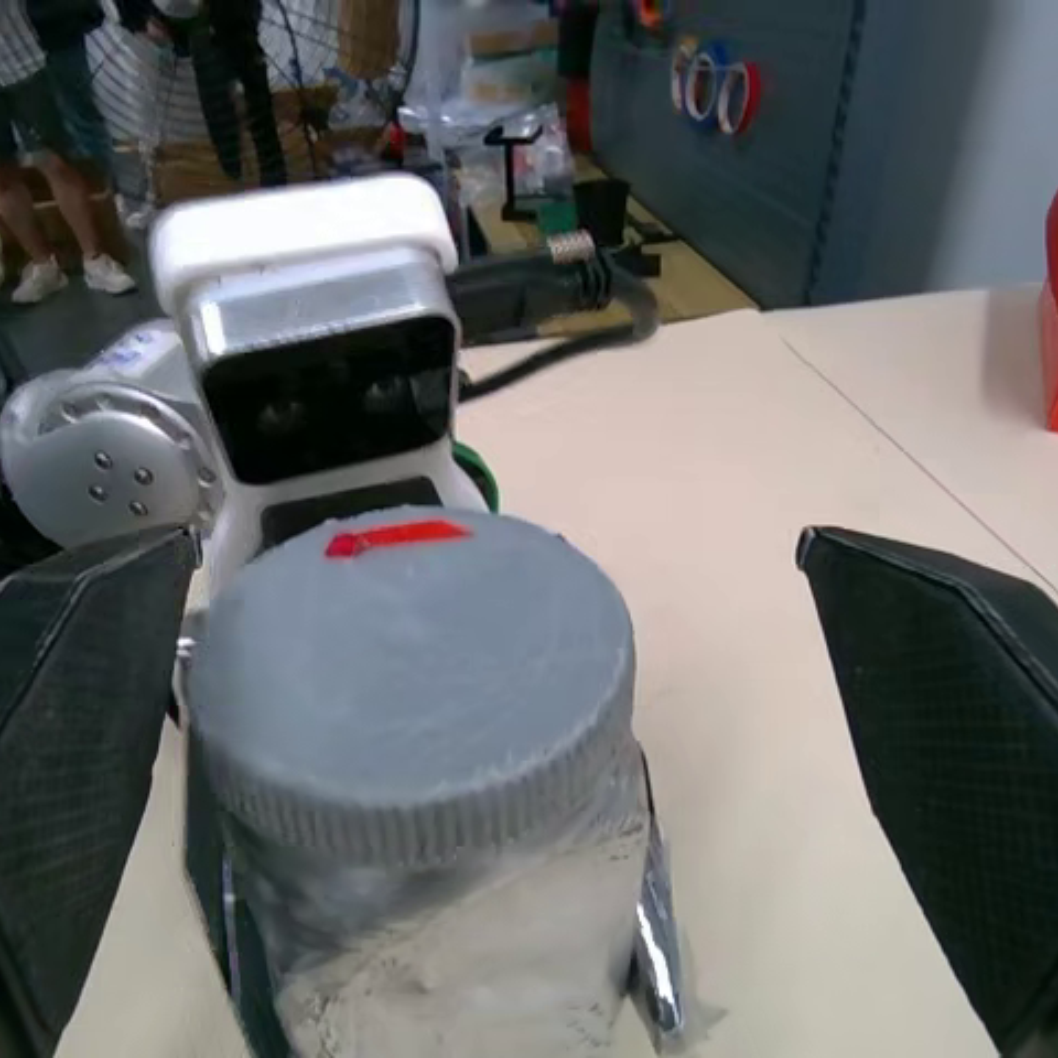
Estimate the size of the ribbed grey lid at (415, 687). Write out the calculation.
Real span ~ 4.5 cm
Edges: (193, 673), (631, 701)
Span in pixels = sqrt((631 - 193)**2 + (701 - 673)**2) = 439 px
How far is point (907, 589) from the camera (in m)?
0.080
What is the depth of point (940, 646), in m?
0.074
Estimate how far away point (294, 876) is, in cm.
8.1
